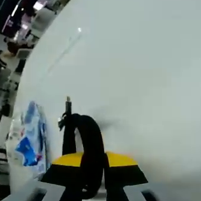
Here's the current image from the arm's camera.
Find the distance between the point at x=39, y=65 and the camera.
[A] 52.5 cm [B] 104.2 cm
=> A
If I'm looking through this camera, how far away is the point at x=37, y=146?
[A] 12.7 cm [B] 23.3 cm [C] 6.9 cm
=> B
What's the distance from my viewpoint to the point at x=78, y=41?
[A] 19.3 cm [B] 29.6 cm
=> B
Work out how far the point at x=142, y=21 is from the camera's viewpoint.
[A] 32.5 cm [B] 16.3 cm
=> B
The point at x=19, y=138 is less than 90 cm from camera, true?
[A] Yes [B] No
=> A
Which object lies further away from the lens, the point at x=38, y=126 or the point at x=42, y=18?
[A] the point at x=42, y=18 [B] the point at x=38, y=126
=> A
